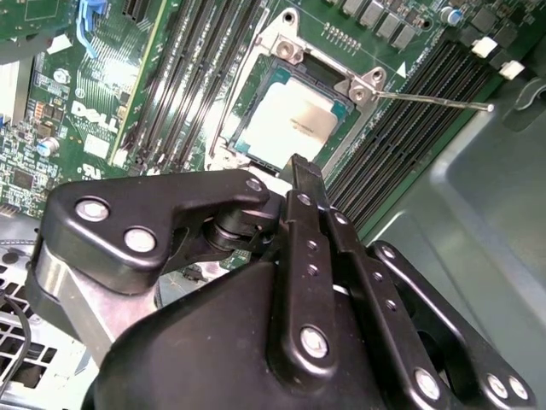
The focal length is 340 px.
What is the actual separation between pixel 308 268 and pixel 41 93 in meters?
0.185

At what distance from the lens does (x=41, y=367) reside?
221 millimetres

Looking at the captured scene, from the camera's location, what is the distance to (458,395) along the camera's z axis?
0.086 metres

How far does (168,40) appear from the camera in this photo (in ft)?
0.547

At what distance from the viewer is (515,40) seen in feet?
0.567

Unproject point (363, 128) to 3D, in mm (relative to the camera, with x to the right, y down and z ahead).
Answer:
(53, -44, 197)

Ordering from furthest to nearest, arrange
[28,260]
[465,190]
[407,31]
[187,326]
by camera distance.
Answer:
[28,260] > [465,190] > [407,31] > [187,326]

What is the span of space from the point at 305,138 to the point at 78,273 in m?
0.145

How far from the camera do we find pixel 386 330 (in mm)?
76

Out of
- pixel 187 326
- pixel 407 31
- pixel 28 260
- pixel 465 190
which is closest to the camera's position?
pixel 187 326

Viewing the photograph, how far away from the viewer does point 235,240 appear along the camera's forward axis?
0.111 m

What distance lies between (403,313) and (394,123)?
13.9cm

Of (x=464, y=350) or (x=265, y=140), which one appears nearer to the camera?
(x=464, y=350)

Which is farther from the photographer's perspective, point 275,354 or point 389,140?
point 389,140

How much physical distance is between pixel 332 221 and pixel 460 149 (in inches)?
4.92

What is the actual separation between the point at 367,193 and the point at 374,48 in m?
0.087

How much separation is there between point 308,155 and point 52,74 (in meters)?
0.146

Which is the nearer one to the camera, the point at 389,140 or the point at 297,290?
the point at 297,290

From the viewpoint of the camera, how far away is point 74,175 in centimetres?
21.2

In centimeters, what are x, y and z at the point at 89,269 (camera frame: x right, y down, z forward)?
(-3.7, 1.4, 6.8)

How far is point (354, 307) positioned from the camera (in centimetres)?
9.1

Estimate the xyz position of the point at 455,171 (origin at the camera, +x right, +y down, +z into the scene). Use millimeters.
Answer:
(108, -19, 198)

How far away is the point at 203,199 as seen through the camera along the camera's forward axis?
0.095 m
